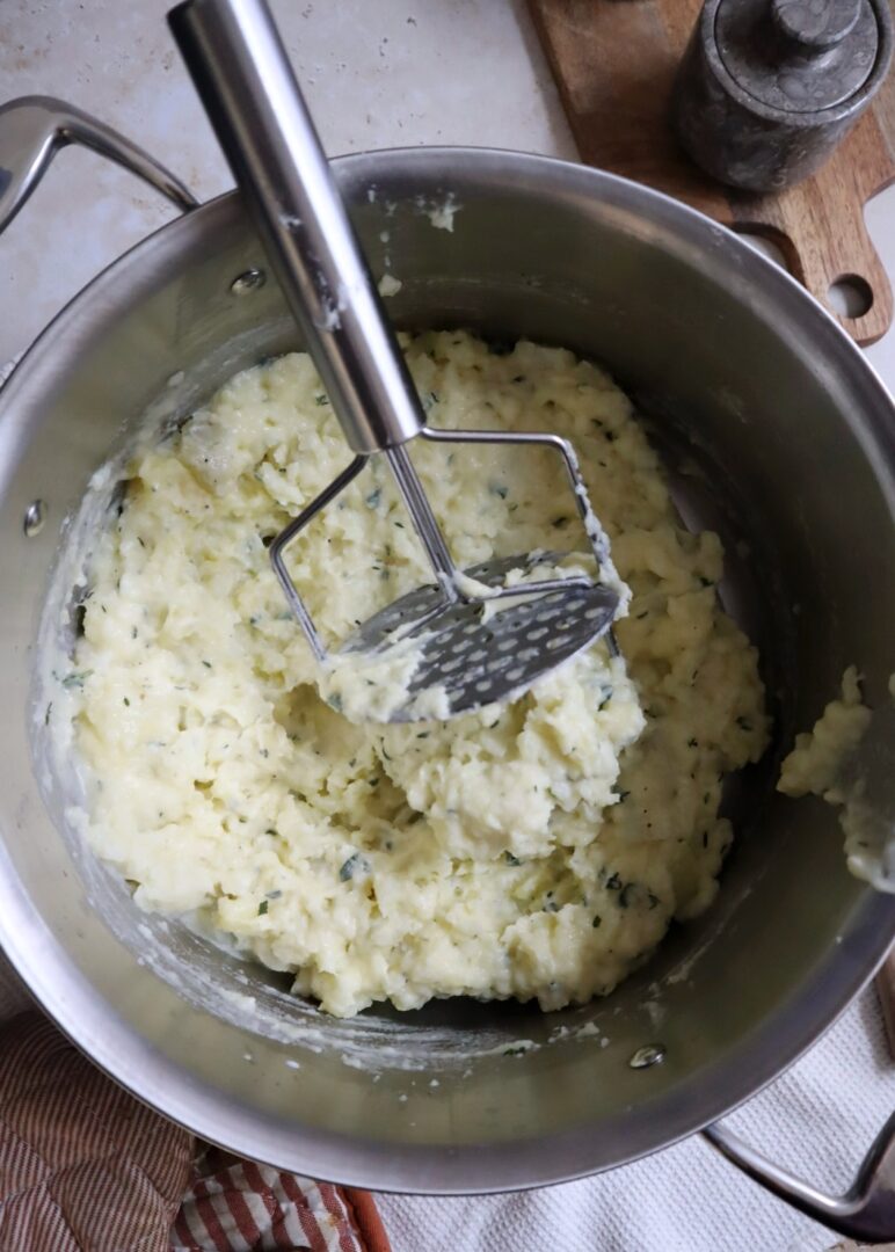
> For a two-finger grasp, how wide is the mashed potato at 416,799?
21.0 cm.
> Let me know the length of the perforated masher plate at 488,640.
8.4 cm.
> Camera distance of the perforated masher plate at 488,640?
50.5 cm.
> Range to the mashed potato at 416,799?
51.6 cm.
